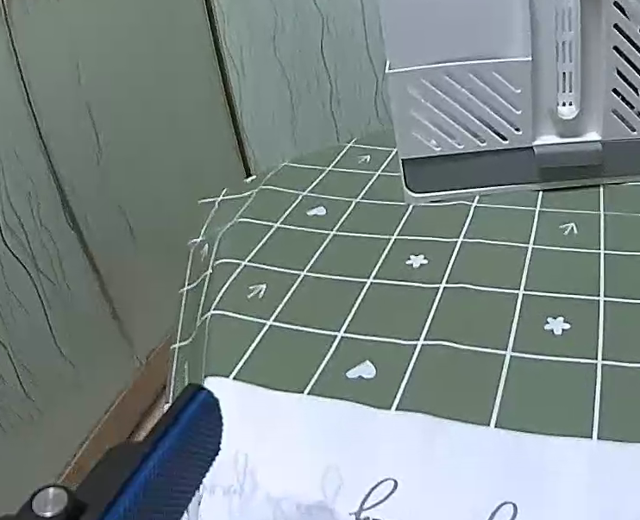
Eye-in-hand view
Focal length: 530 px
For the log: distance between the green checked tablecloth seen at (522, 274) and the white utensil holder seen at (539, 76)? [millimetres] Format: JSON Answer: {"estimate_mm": 146}
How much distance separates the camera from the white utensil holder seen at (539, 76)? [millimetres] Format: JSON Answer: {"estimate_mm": 335}
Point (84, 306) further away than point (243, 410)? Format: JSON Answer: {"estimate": true}
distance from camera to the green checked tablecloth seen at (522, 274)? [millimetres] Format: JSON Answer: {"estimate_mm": 307}
